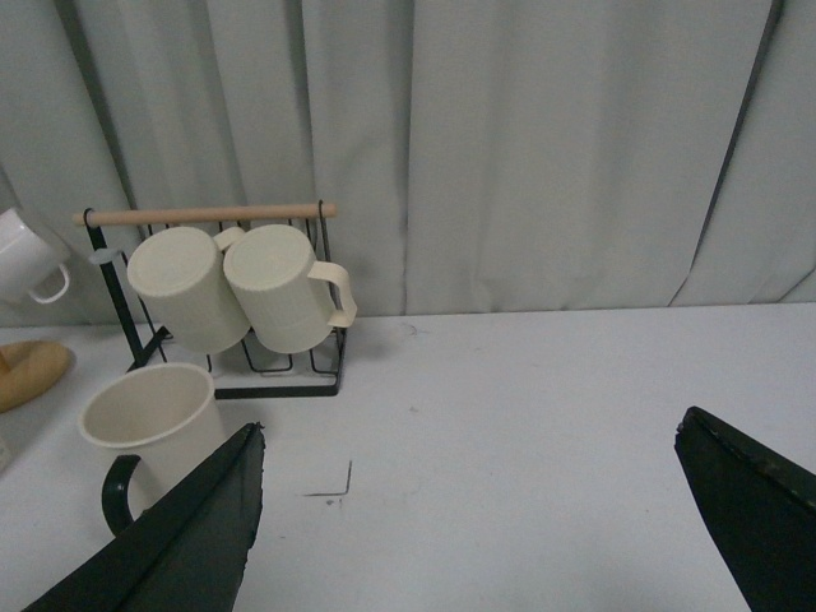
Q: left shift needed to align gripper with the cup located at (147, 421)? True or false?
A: True
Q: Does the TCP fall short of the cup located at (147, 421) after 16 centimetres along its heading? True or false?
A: True
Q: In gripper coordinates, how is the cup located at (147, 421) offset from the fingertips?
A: Left 22.3 centimetres, down 21.5 centimetres and forward 23.7 centimetres
